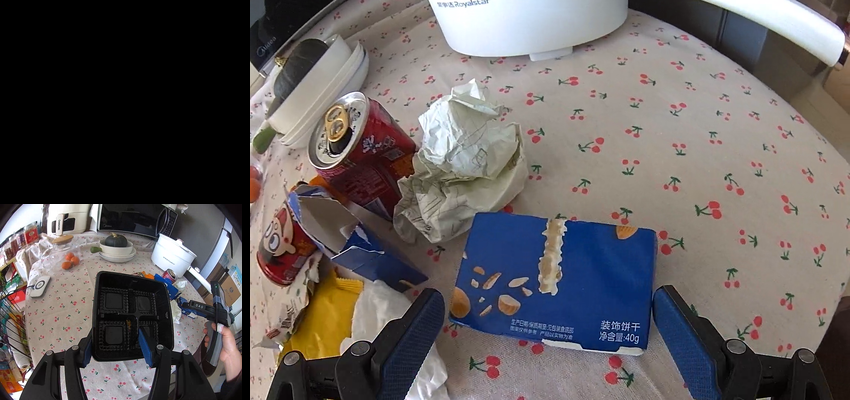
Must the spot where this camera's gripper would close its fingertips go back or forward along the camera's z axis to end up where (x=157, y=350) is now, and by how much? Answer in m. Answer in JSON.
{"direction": "back", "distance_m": 0.060}

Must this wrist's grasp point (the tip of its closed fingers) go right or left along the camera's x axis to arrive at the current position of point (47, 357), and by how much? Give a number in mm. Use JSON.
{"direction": "left", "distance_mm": 61}

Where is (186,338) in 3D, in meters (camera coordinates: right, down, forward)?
(0.205, 0.099, 0.212)

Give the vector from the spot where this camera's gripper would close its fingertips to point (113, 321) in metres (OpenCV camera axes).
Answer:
(-0.007, -0.012, -0.001)

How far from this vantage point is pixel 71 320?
20.0cm

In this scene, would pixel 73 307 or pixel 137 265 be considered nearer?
pixel 73 307

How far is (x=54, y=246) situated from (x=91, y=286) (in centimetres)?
21.3

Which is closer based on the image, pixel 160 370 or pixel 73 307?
pixel 160 370

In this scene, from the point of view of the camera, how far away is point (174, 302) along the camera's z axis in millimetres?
240

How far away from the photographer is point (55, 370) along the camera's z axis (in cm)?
4.9

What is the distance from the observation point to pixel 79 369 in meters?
0.06

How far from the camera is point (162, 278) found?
0.777 ft

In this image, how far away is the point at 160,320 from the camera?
0.14 m

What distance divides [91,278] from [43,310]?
0.18 metres

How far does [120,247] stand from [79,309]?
29.4 cm

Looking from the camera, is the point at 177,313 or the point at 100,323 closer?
the point at 100,323

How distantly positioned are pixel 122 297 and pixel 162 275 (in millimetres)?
207

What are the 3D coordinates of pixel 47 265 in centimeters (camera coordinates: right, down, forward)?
(-29.8, -16.9, 28.1)

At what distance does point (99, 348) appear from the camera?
111 mm

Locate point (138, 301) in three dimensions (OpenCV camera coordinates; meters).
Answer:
(0.032, -0.006, 0.146)

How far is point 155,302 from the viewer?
155mm

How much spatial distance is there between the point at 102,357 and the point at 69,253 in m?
0.40

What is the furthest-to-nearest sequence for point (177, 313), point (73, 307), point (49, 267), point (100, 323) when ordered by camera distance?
point (49, 267) > point (177, 313) > point (73, 307) > point (100, 323)

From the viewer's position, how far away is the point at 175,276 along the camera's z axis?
256 mm

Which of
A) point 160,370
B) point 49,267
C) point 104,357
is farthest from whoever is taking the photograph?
point 49,267

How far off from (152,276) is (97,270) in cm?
19.3

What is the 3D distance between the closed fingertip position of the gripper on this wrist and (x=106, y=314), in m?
0.03
